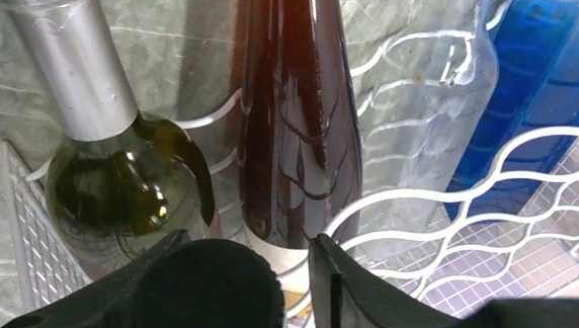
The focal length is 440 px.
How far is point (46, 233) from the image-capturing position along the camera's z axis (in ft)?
0.62

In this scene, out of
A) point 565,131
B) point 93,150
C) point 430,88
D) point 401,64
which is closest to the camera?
point 93,150

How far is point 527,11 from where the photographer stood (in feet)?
0.93

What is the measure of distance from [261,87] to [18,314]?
0.25m

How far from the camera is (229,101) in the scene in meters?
0.23

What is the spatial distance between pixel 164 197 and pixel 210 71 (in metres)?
0.08

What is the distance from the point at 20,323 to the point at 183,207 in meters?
0.12

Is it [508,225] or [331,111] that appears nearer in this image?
[331,111]

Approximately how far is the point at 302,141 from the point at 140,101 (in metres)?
0.09

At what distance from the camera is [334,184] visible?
235mm

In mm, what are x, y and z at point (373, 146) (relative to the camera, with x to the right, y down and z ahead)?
(66, -14, 355)

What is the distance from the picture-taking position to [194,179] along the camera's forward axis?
0.20 m

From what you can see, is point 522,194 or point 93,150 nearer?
point 93,150

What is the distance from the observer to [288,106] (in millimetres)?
203

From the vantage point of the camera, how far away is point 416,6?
273mm

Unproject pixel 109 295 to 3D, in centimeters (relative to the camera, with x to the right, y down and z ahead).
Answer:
(-3.6, 2.6, 8.5)

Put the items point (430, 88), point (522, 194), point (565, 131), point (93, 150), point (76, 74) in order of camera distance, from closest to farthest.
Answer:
point (76, 74) < point (93, 150) < point (565, 131) < point (430, 88) < point (522, 194)

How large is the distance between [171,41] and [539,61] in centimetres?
22.1

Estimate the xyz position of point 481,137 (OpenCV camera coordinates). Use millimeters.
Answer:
(142, -20, 335)

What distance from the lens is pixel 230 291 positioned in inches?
3.38

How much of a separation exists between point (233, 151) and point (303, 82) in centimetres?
7.9

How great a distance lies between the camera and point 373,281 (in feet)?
0.32

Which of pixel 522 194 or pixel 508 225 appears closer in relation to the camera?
pixel 522 194
